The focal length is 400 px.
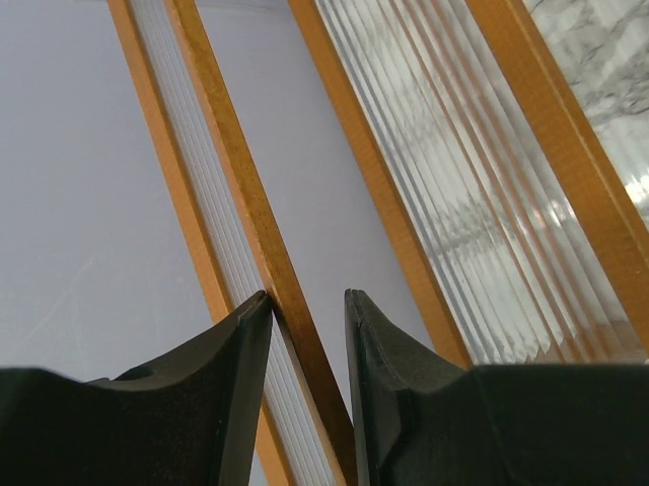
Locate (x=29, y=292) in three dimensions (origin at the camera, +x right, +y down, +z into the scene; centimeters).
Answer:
(-24.3, 3.6, 32.0)

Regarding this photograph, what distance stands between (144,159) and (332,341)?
0.872 feet

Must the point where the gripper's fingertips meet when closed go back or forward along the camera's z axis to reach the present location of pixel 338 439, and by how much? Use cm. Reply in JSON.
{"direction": "back", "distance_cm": 1.8}

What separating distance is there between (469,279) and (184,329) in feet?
0.942

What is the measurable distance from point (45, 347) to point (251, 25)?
44.9 cm

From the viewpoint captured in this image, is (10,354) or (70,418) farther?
(10,354)

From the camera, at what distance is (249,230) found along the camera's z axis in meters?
0.144

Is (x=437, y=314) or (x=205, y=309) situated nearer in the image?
(x=437, y=314)

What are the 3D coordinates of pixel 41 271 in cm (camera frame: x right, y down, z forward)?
(-23.9, 2.0, 32.8)

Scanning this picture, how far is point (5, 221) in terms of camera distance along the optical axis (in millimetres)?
329

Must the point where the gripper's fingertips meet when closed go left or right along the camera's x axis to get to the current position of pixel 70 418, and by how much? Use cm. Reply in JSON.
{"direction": "left", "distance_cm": 1.7}

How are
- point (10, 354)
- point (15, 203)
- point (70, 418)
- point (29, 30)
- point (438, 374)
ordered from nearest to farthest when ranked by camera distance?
point (70, 418)
point (438, 374)
point (10, 354)
point (15, 203)
point (29, 30)

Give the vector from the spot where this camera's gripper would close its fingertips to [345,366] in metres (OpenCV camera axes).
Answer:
(0.024, 0.101, 0.254)

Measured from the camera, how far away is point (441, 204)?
429 millimetres

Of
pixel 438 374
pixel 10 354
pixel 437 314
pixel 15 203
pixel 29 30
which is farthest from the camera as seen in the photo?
pixel 29 30

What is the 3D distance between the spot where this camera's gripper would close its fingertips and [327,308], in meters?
0.281

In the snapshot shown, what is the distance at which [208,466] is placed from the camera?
0.071 m

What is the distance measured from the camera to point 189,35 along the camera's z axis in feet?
0.513

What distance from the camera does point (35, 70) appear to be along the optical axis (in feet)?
1.249

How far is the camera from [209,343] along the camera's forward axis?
0.301 feet

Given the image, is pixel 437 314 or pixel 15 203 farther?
pixel 15 203

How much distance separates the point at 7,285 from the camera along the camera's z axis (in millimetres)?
315

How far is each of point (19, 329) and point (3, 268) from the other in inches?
2.04

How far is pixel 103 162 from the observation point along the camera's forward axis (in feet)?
1.248

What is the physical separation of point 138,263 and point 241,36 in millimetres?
328

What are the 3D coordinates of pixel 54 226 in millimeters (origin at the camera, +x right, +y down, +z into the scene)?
(-239, -19, 343)

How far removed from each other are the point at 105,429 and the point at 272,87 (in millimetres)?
515
